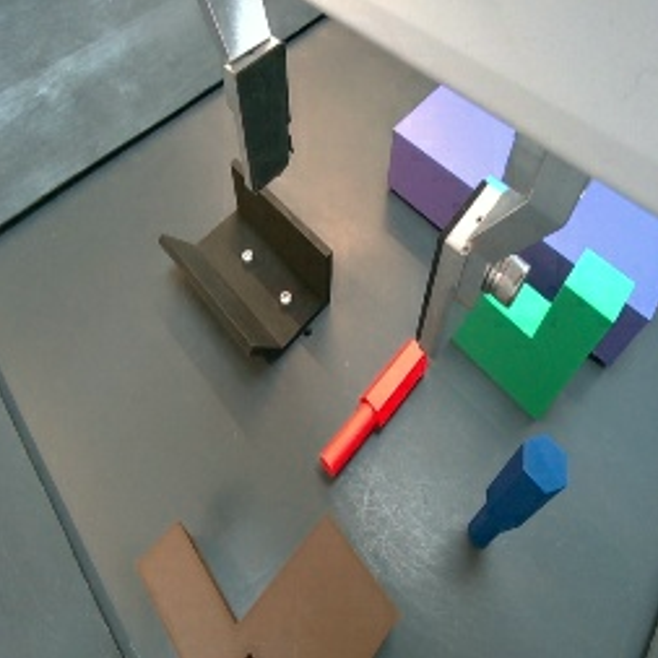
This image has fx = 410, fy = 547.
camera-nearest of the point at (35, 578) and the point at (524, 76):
the point at (524, 76)
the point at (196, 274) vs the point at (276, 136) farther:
the point at (196, 274)
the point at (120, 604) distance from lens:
25.3 cm
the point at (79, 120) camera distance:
41.5 cm
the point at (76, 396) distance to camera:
31.3 cm
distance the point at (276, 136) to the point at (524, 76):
13.1 cm
